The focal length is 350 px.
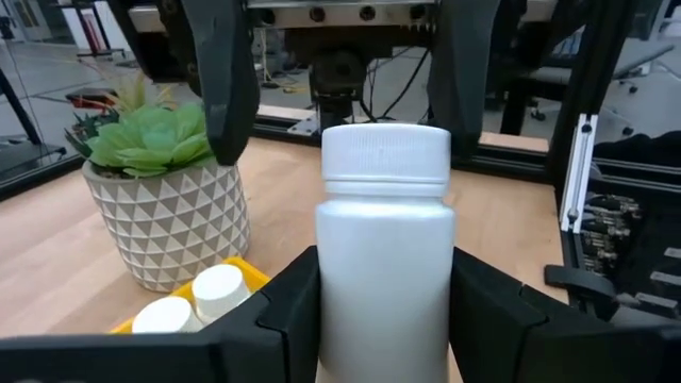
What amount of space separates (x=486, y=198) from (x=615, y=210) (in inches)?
7.65

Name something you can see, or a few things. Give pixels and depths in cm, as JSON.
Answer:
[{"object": "white pill bottle", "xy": [384, 265], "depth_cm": 8.1}]

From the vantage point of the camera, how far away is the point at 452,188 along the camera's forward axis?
492mm

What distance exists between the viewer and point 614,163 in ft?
1.673

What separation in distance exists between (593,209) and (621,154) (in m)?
0.842

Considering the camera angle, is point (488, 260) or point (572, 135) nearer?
point (488, 260)

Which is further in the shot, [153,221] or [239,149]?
[153,221]

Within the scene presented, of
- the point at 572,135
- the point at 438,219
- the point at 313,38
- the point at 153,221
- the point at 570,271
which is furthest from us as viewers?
the point at 572,135

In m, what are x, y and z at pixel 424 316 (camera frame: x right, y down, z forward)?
(0.020, 0.030, 0.084)

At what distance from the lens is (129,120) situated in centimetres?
29.2

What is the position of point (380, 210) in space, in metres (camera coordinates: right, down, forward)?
(0.009, 0.004, 0.081)

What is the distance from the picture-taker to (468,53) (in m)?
0.096

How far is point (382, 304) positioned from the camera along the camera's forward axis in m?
0.082

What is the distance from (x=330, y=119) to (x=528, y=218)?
0.353m

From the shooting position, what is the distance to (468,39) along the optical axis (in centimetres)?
9.8

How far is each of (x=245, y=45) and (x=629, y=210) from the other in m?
0.569

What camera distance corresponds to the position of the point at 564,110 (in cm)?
44.9

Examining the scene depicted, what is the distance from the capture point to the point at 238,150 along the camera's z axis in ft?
0.319
